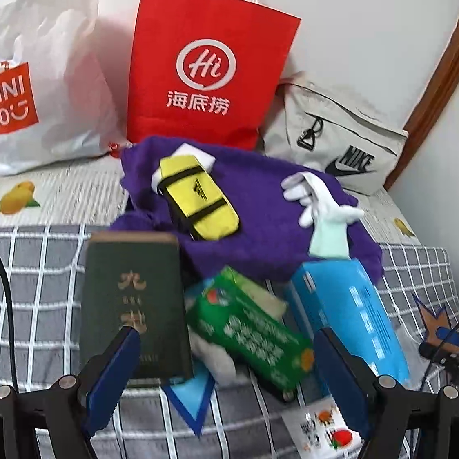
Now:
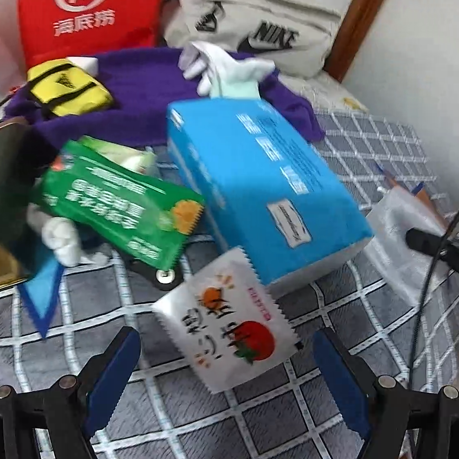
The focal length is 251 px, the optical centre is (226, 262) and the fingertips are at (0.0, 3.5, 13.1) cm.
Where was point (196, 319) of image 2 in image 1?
[311, 426]
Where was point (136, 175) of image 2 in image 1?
[279, 325]
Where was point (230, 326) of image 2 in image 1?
[331, 430]
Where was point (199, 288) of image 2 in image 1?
[317, 410]
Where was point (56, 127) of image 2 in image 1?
[203, 251]
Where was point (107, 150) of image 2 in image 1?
[252, 292]
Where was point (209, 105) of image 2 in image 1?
[330, 271]
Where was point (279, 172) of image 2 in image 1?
[370, 341]
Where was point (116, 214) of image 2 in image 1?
[263, 352]
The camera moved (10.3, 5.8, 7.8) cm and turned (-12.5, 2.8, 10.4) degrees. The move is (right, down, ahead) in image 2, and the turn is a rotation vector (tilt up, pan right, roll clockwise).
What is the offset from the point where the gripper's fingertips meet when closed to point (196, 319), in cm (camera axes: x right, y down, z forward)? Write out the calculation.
Same point in image 1: (311, 426)
Lens distortion: too large to triangulate
Estimated depth ≈ 13.1 cm
Right of the camera = (x - centre x) · depth / focal length = (196 - 226) · 13.1 / 251 = -1.6 cm
Down from the camera = (y - centre y) · depth / focal length = (319 - 262) · 13.1 / 251 = 3.0 cm
From the fingertips = (right, down, depth) - fingertips = (-1.6, 3.0, 13.1) - (0.0, 3.5, 13.1) = (-1.6, -0.5, 0.0) cm
Between the fingers? yes
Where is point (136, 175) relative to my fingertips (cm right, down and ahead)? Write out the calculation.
Same point in image 1: (279, 325)
Lens distortion: too large to triangulate
Estimated depth ≈ 15.3 cm
Right of the camera ≈ -6.1 cm
Down from the camera ≈ -5.8 cm
From the fingertips = (right, down, depth) - fingertips = (-6.1, -5.8, 15.3) - (0.0, 3.5, 13.1) = (-6.1, -9.3, 2.2) cm
Between the fingers? no
